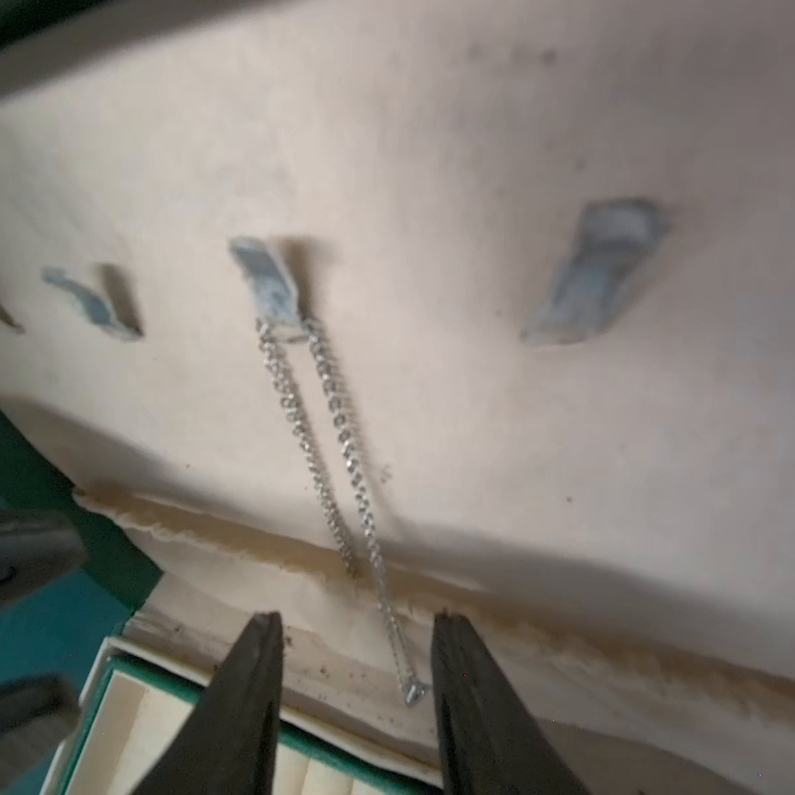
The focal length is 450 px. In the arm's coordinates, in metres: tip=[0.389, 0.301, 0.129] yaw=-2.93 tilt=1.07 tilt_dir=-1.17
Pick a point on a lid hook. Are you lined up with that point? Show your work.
Lid hook: at (267, 291)
Where the gripper would land if lowered straight down: (395, 656)
Error right in the picture ≈ 0.003 m
Error up in the picture ≈ 0.044 m
Picture right, in the arm's axes = (cos(yaw), sin(yaw)) = (cos(-2.93), sin(-2.93)) = (-0.978, -0.210)
Picture up, in the arm's axes = (-sin(yaw), cos(yaw)) = (0.210, -0.978)
Move = error right * picture right + error up * picture up = 0.003 * (-0.978, -0.210) + 0.044 * (0.210, -0.978) = (0.006, -0.044) m
Target = tip + move = (0.389, 0.301) + (0.006, -0.044) = (0.395, 0.257) m
Length of the move = sqrt(0.006^2 + (-0.044)^2) = 0.044 m
Lined up (within 0.02 m)? 0.044 >= 0.02, so no
